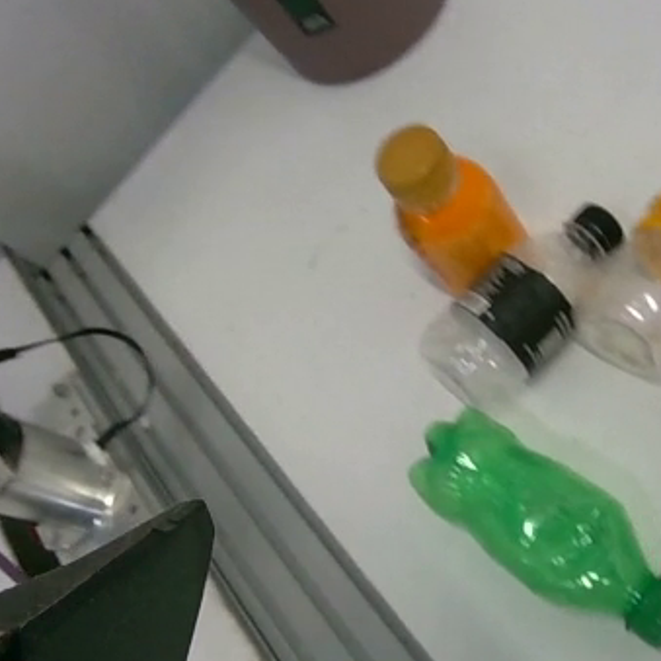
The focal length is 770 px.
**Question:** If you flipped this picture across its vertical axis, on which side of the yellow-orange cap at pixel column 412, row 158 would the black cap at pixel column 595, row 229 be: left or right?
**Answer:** left

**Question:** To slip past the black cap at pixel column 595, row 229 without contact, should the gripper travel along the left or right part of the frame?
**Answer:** left

